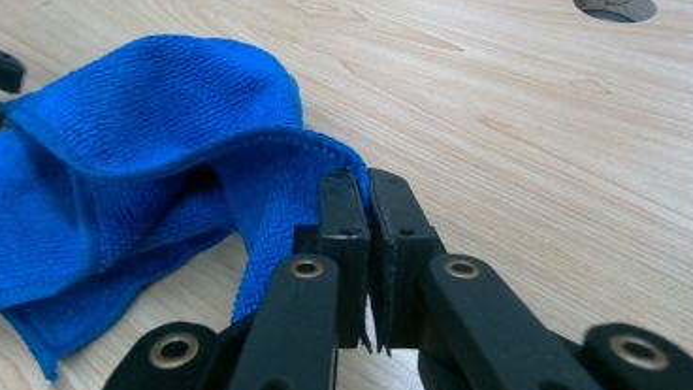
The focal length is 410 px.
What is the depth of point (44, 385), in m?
0.146
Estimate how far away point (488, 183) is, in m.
0.189
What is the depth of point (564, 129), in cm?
20.7
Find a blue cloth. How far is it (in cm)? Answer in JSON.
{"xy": [155, 155], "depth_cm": 15.7}
